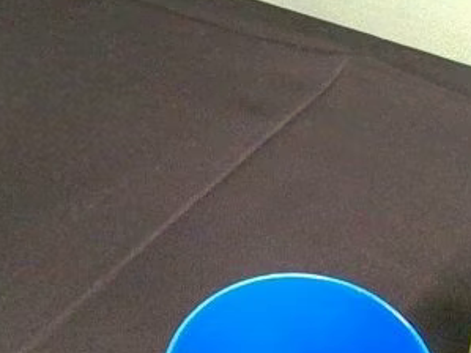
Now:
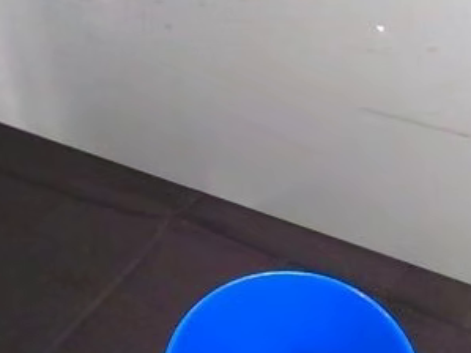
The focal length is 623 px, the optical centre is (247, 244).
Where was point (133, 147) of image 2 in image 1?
hidden
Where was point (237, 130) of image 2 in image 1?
[376, 15]
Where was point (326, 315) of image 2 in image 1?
moved
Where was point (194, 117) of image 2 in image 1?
[329, 2]
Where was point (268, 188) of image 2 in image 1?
hidden
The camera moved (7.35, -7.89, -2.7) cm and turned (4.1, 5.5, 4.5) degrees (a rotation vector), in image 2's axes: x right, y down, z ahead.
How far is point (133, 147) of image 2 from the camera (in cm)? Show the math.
In image 1: hidden, so can't triangulate
Depth by eye ≈ 89.6 cm
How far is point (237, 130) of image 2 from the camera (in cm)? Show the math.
In image 1: (376, 15)
Lens distortion: small
Without the rotation = (376, 15) rotated by (-4.1, -5.5, -4.5) degrees = (297, 60)
Shift in y = 60 − 130 = -70 px
Pixels from centre = 60 − 244 = -184 px
Depth = (focal length × move down − pixels from centre × move ahead) ÷ shift = (623 × (-7.89) − (-184) × (-2.7)) ÷ (-70) = (-4915.47 − 496.8) ÷ (-70) = -5412.27 ÷ (-70) = 77.3 cm
